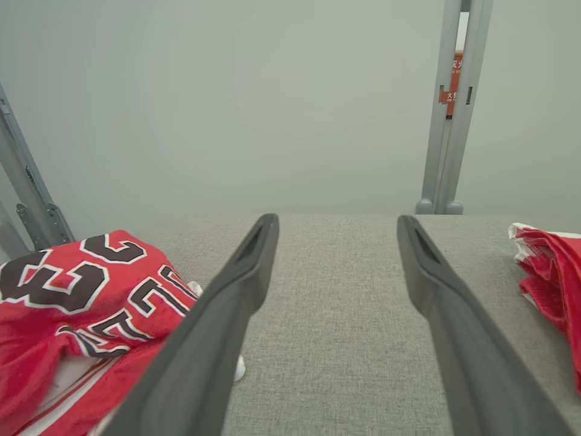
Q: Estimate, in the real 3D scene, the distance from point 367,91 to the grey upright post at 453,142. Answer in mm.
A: 217
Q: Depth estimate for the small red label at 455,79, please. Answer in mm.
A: 539
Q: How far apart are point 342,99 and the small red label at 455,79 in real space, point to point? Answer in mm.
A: 230
